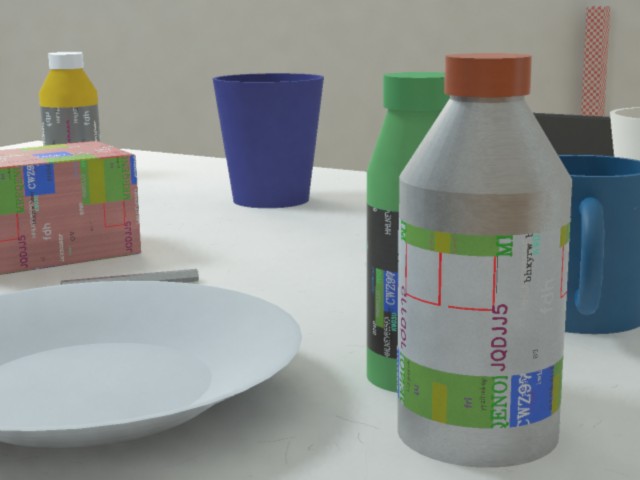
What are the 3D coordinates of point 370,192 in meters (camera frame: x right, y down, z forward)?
(0.021, -0.020, 0.414)

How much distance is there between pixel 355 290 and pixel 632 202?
0.536 ft

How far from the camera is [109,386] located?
1.382ft

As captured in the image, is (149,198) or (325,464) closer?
(325,464)

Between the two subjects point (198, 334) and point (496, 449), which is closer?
point (496, 449)

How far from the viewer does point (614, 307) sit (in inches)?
19.23

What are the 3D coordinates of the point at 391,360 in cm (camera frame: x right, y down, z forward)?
(3.0, 5.0, 42.0)

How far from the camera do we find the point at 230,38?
10.711 feet

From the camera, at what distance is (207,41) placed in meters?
3.249

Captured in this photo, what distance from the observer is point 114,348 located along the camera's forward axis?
1.530 ft

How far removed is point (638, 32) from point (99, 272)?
335.8cm

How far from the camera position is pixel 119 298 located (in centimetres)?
49.6

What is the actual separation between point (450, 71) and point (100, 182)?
0.336 metres

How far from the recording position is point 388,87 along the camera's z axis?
40.3cm

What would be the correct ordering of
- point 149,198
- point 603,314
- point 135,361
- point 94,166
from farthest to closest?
point 149,198, point 94,166, point 603,314, point 135,361

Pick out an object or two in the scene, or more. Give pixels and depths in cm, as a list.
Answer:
- bottle [68, 102]: 88.8 cm

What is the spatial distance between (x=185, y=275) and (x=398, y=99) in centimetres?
22.7

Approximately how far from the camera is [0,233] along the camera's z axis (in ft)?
1.969
